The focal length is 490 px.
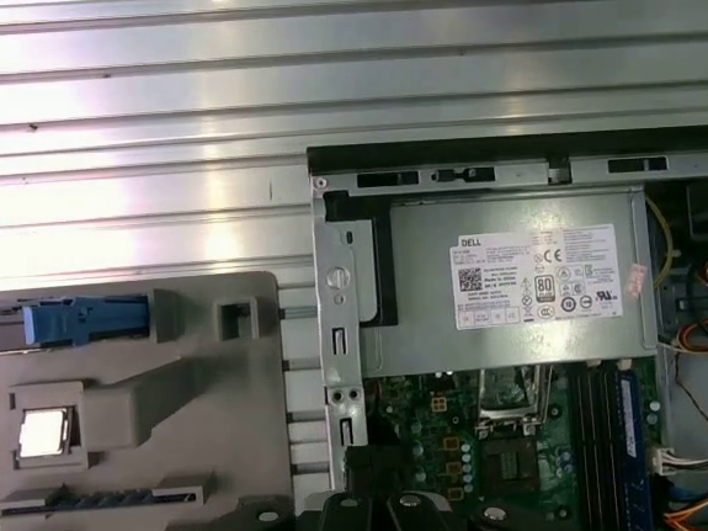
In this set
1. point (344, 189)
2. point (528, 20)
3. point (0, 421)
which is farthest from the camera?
point (528, 20)

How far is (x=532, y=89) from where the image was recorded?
0.400m

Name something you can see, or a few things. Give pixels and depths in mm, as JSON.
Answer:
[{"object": "blue bracket", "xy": [78, 322], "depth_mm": 236}]

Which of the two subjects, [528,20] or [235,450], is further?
[528,20]

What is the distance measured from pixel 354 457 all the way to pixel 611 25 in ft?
1.382

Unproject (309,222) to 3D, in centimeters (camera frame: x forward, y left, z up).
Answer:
(38.2, 3.5, 3.3)

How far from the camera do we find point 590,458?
35.6 centimetres

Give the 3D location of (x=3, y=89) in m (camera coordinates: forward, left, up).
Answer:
(0.379, 0.278, 0.139)

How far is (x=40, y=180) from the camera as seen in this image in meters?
0.375

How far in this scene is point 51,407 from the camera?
0.346m

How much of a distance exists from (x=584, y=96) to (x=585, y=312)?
251 mm

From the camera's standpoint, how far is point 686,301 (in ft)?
1.112

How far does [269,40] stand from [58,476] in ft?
1.219

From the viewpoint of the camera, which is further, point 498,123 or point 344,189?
point 498,123

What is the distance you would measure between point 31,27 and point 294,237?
269 mm

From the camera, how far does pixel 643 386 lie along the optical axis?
36.5 centimetres

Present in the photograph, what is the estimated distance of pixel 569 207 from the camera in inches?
8.93

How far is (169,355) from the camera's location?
1.184ft
